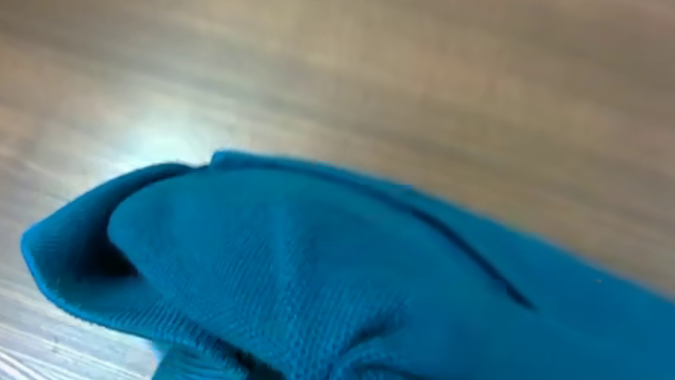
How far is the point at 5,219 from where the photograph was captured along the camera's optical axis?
367 millimetres

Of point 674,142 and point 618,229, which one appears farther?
point 674,142

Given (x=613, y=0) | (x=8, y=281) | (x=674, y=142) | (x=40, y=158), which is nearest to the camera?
(x=8, y=281)

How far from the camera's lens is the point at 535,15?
0.445 meters

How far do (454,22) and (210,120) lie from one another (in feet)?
0.782

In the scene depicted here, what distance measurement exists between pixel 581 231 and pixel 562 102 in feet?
0.372

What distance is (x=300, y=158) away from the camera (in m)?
0.392

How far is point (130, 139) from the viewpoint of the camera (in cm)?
39.1

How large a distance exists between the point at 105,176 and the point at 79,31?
0.149 metres

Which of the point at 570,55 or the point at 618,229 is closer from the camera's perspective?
the point at 618,229

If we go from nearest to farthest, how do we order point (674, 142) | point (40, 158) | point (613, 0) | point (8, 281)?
point (8, 281), point (40, 158), point (674, 142), point (613, 0)

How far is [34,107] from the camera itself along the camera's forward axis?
397 millimetres

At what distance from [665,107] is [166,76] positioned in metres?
0.436

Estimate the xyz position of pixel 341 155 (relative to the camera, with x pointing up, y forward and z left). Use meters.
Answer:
(0.028, 0.394, -0.003)

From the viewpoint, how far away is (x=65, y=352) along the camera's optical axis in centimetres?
34.0

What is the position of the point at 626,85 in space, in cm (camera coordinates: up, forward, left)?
(9.3, 42.6, -25.5)

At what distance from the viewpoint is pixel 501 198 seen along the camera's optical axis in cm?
38.9

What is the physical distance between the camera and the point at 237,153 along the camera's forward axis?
1.281ft

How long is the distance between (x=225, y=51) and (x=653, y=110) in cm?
37.8

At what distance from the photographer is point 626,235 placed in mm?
385

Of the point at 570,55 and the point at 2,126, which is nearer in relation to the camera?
the point at 2,126

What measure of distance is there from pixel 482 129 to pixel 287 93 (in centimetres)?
16.8

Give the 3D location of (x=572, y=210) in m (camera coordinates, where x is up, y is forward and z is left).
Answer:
(-0.016, 0.389, -0.186)
